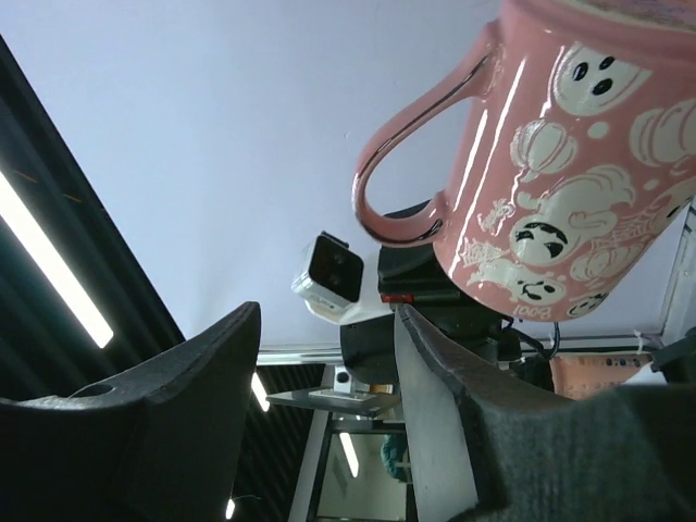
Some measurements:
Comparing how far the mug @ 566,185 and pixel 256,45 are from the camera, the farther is pixel 256,45.
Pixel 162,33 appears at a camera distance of 0.57 meters.
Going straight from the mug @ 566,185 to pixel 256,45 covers 0.53 meters.
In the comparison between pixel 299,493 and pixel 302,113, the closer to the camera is pixel 302,113.
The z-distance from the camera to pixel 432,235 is 0.20 meters.
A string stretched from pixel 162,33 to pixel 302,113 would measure 0.22 meters.
